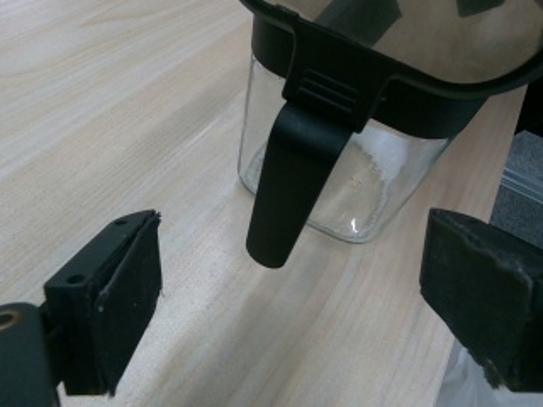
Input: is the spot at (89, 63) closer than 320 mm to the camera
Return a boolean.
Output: True
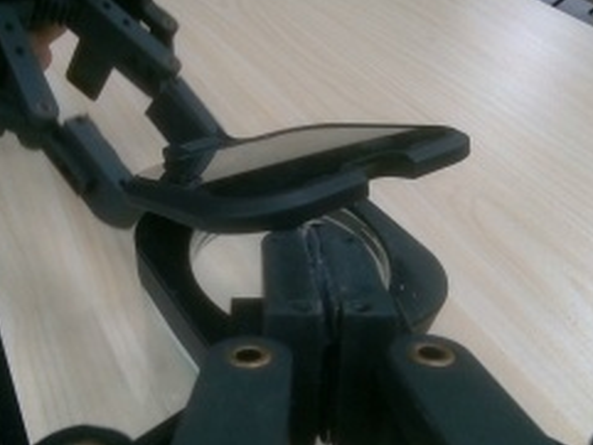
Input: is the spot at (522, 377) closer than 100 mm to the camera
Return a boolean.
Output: False
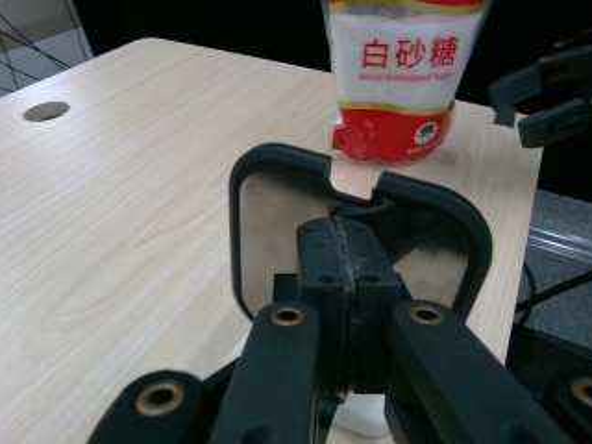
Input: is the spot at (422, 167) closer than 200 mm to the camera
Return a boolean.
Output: False
